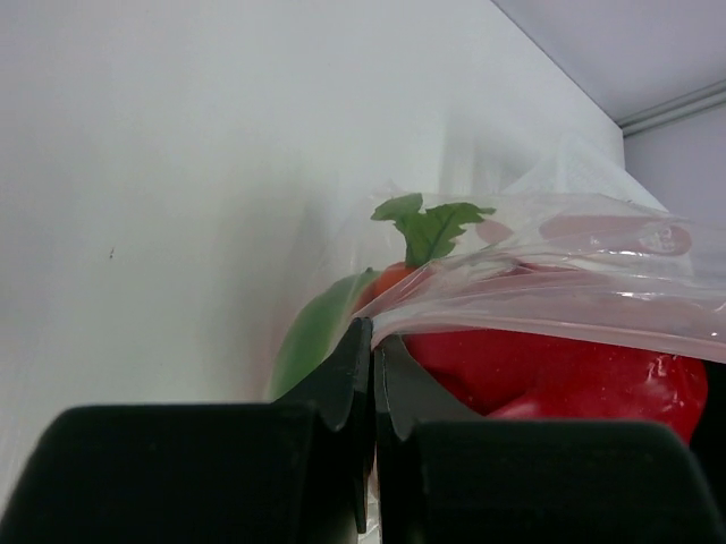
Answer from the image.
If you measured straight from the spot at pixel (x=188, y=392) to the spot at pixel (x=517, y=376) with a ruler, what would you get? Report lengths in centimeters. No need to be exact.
~20 cm
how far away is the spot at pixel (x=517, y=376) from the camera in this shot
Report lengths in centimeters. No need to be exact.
~13 cm
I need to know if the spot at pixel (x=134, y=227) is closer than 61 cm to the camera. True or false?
true
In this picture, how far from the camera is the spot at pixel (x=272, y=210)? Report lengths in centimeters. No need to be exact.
~31 cm
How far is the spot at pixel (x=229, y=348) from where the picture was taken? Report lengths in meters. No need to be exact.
~0.28 m
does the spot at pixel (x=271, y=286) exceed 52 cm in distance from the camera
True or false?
false
